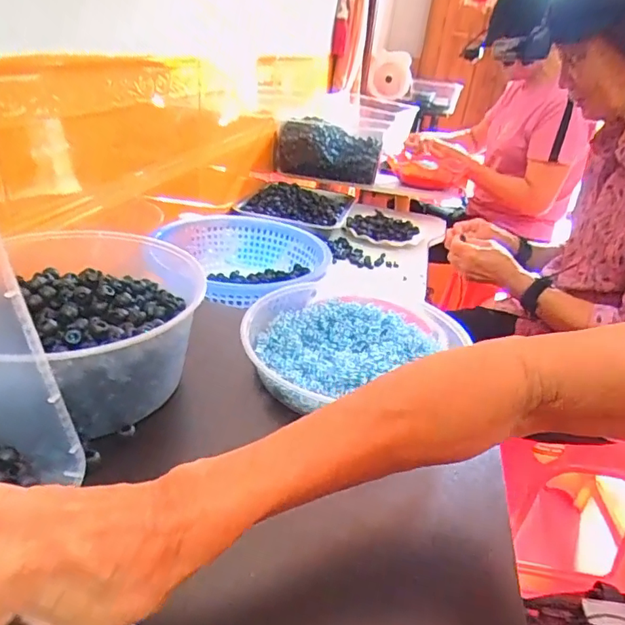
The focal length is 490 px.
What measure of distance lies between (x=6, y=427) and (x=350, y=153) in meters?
1.10

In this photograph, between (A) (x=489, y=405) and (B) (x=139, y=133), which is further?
(B) (x=139, y=133)

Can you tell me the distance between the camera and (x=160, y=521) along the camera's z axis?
233 mm

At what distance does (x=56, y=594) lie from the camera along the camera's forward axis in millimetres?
207

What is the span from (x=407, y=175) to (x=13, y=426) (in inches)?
45.39

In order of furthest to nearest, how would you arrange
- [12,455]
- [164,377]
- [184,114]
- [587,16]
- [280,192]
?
1. [280,192]
2. [184,114]
3. [587,16]
4. [164,377]
5. [12,455]

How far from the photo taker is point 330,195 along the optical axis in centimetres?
130.1

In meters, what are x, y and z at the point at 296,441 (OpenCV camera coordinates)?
(-0.009, 0.070, 0.268)

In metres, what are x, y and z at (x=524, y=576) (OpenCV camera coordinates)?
(0.441, 0.550, 1.026)

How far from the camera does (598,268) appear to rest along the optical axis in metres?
0.80

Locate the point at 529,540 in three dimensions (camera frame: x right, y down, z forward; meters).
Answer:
(0.602, 0.635, 1.371)

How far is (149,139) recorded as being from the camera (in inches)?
42.89

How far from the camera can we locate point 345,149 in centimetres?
128.0

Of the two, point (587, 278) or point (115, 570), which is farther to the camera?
point (587, 278)

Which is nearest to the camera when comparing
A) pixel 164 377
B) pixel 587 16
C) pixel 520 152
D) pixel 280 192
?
pixel 164 377

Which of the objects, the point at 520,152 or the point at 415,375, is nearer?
the point at 415,375

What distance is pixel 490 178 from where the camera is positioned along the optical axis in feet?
4.51

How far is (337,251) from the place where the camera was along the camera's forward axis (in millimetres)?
1031

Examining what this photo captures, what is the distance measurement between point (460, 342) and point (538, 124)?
1.12 m

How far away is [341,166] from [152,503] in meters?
1.16

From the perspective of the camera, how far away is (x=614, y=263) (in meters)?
0.77

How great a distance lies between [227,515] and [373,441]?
0.279 feet

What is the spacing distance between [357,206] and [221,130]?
1.198 feet
